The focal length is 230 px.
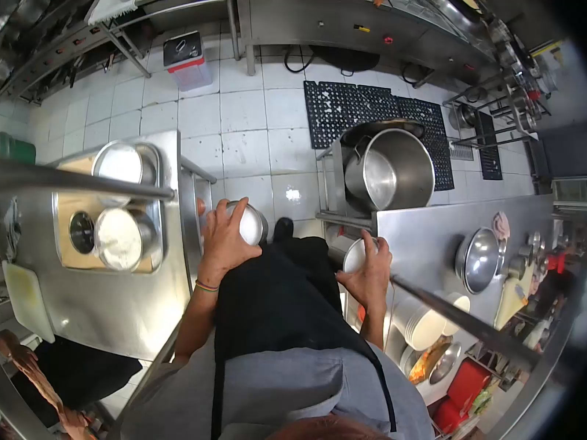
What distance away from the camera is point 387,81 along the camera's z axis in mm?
1393

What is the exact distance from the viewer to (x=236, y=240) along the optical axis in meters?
0.430

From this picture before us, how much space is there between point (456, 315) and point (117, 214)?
29.15 inches

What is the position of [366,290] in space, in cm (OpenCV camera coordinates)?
(14.8, 14.0, 42.3)

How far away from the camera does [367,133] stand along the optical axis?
0.807 m

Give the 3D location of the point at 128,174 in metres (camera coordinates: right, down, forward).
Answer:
(-0.355, -0.099, 0.390)

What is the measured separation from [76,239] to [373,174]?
124.6 centimetres

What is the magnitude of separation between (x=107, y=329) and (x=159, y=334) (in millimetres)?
200

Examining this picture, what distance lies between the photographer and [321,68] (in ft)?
4.287

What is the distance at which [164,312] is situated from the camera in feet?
1.736

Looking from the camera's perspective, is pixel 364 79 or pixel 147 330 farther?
pixel 364 79

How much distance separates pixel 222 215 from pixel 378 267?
1.100 feet

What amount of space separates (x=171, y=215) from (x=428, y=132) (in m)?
1.834

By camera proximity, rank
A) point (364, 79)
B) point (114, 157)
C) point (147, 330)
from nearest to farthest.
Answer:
1. point (114, 157)
2. point (147, 330)
3. point (364, 79)

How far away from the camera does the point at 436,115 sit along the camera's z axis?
1485 mm

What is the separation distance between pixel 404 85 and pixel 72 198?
208.1cm

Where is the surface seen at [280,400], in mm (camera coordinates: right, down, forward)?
(-6, 177, 169)

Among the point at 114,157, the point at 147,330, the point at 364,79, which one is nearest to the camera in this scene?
the point at 114,157

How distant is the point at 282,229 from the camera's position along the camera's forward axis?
1.360 m

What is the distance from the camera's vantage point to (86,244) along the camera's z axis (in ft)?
1.449

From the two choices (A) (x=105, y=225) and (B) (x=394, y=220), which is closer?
(A) (x=105, y=225)

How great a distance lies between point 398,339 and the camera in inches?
24.47
